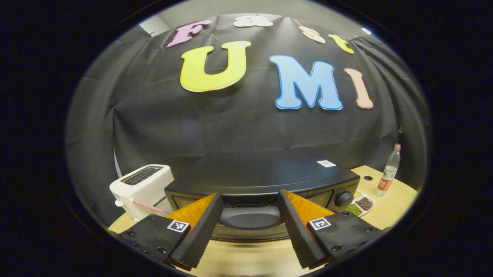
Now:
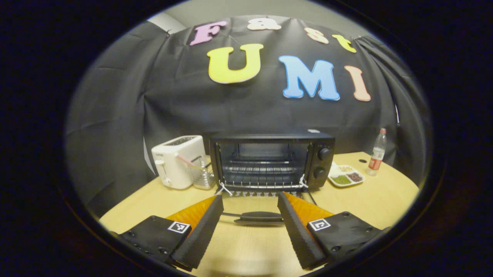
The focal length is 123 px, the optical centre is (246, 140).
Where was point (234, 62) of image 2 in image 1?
[213, 64]
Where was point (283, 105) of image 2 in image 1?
[276, 119]
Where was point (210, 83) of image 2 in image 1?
[181, 92]
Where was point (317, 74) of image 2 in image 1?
[316, 78]
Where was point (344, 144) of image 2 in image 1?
[346, 160]
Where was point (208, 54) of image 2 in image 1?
[183, 55]
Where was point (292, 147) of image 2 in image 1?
hidden
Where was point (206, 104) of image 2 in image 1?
[176, 120]
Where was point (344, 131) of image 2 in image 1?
[348, 146]
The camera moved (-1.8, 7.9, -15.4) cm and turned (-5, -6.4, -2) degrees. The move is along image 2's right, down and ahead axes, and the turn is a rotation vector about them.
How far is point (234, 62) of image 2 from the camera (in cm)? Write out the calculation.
In image 1: (213, 64)
Lens distortion: too large to triangulate
Depth ≈ 58.2 cm
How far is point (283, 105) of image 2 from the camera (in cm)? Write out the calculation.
In image 1: (276, 119)
Lens distortion: too large to triangulate
Depth ≈ 60.1 cm
